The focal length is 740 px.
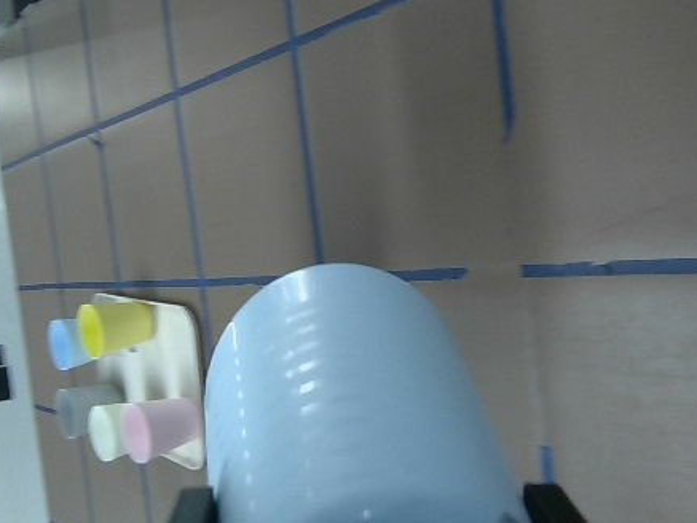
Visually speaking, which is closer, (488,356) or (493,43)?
(493,43)

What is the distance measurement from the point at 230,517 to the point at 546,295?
0.47 m

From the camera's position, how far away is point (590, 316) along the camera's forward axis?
0.54 meters

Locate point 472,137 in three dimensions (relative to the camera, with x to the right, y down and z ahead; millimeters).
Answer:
(99, -99, 597)

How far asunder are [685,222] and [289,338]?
39.6cm

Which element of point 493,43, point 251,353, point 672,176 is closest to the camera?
point 251,353

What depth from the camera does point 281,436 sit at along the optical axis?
138 mm

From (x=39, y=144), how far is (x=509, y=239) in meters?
0.99

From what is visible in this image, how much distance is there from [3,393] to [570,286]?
0.40 meters

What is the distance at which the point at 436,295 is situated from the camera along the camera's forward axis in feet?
2.12

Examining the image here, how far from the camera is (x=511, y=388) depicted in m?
0.60

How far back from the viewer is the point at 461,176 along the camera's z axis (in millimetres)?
610

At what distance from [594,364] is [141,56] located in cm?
71.4

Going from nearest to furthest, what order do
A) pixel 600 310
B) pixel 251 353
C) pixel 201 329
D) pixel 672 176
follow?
pixel 251 353 → pixel 672 176 → pixel 600 310 → pixel 201 329

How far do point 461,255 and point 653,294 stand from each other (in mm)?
161

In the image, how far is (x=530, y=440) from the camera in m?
0.59

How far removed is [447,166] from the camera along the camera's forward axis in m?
0.62

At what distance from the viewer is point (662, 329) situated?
50.3cm

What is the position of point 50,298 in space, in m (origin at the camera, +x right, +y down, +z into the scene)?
(-0.543, 0.068, 1.330)

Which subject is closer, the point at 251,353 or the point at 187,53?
the point at 251,353

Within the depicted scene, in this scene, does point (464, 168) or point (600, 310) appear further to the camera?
point (464, 168)

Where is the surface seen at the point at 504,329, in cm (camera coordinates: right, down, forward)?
(12.4, 5.4, 59.7)

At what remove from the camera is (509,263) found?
23.06 inches
